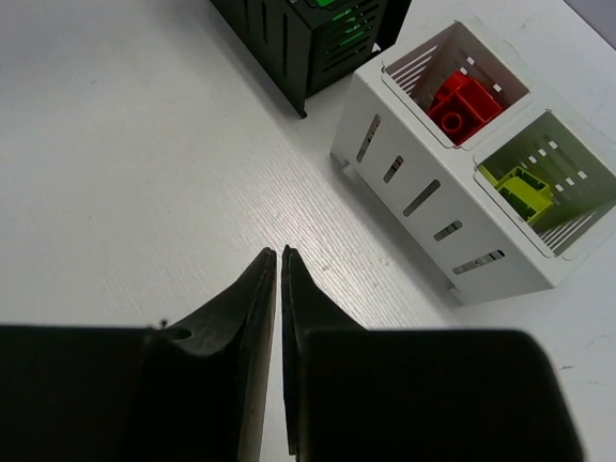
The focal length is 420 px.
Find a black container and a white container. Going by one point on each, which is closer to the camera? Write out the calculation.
Black container: at (265, 24), depth ≈ 36.2 cm
White container: at (404, 178), depth ≈ 31.9 cm
Depths: 31.9 < 36.2
Closer: white container
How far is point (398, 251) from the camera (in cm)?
38.5
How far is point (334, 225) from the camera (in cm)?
39.1
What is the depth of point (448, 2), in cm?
47.4
